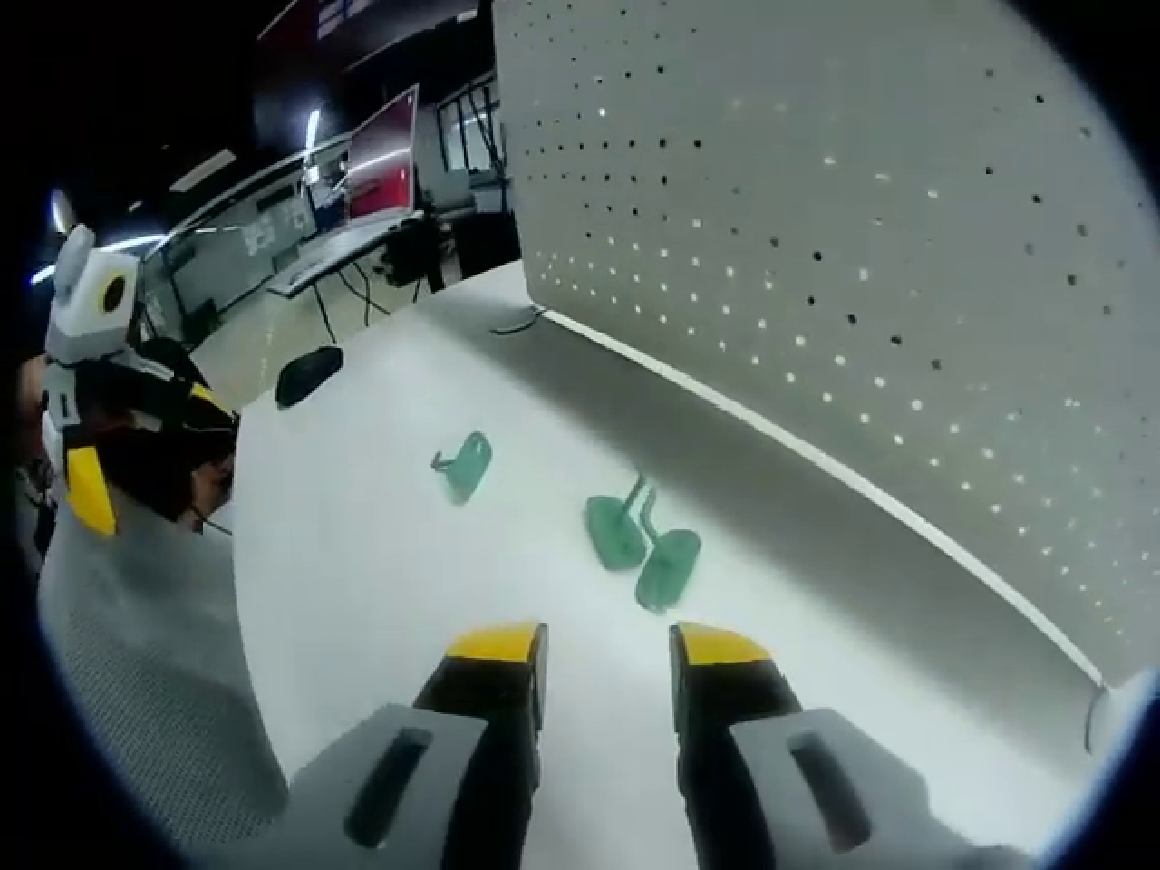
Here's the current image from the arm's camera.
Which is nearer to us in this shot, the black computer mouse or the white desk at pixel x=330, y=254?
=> The black computer mouse, I think.
